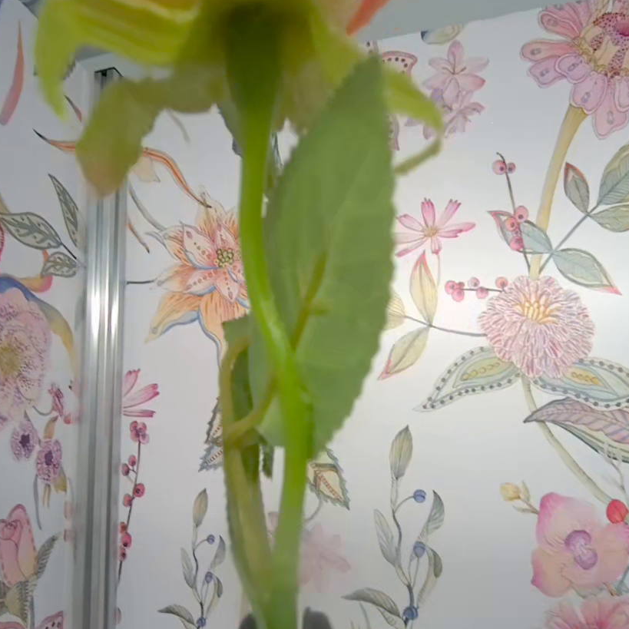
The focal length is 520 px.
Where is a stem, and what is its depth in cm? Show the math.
Pixel: (575, 114)
Edges: (537, 224), (578, 108)
Apparent span = √((578 − 537)² + (224 − 108)²) = 123 px
Actual span ≈ 11.7 cm
Distance = focal length × actual span ÷ apparent span = 520 × 11.7 ÷ 123 = 49.5 cm
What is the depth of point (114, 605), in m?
0.589
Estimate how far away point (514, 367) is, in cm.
50.5
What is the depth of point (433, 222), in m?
0.544
